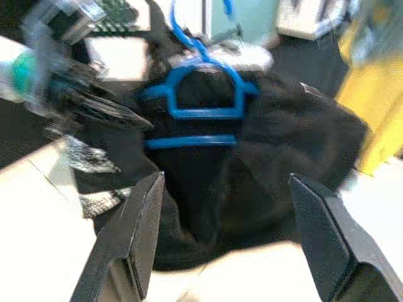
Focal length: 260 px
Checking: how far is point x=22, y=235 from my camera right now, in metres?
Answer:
0.953 metres
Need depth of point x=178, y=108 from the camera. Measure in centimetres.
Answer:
25.1 centimetres
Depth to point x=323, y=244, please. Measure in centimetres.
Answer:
8.1 centimetres
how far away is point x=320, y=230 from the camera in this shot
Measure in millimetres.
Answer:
83 millimetres
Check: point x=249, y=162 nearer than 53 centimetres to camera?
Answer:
Yep
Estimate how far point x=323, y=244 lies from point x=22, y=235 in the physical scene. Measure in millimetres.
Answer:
1170 millimetres
